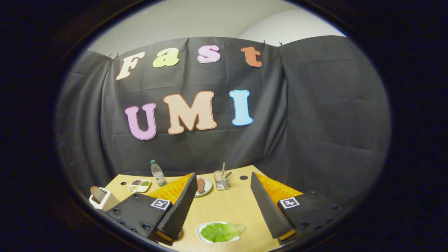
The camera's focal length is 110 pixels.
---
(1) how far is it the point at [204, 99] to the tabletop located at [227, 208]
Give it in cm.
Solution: ~78.7 cm
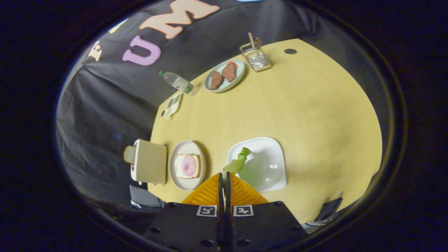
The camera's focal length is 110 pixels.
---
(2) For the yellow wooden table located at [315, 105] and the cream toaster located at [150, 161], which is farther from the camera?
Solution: My answer is the cream toaster.
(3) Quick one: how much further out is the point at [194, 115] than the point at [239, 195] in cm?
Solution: Depth difference is 39.3 cm.
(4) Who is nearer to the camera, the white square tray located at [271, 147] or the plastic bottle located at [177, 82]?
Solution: The white square tray is nearer the lens.
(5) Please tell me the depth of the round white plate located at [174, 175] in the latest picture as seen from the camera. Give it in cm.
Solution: I'd estimate 39.9 cm.
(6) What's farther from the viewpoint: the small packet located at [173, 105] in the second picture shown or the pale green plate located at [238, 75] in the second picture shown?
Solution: That would be the small packet.
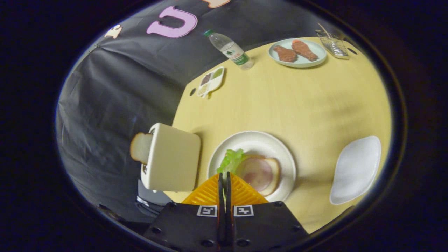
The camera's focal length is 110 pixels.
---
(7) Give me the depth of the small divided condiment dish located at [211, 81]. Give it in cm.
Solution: Close to 47.4 cm.
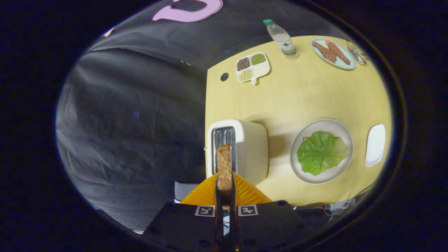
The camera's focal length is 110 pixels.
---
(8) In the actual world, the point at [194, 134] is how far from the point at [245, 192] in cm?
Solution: They're about 75.7 cm apart.
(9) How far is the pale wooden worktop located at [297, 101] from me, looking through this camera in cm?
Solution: The camera is 31.3 cm from the pale wooden worktop located at [297, 101].
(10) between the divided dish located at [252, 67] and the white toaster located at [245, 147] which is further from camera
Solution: The divided dish is farther.
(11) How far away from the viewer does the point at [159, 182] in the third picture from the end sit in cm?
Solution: About 41.5 cm.
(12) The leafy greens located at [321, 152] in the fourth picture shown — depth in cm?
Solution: That's 23.5 cm.
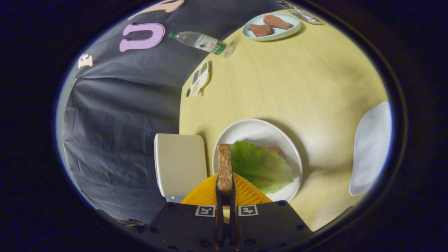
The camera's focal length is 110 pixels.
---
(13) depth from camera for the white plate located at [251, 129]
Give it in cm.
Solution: Its depth is about 21.9 cm.
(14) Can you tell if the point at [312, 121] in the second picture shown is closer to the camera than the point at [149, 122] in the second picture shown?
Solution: Yes.
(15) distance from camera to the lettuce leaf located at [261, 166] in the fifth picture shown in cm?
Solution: Estimated at 15.7 cm.
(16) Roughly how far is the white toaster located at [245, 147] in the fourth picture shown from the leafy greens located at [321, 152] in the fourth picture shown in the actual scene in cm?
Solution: Approximately 22.7 cm.
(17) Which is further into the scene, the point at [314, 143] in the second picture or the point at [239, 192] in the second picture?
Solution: The farther one is the point at [314, 143] in the second picture.
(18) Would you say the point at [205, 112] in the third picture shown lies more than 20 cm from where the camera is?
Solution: Yes.
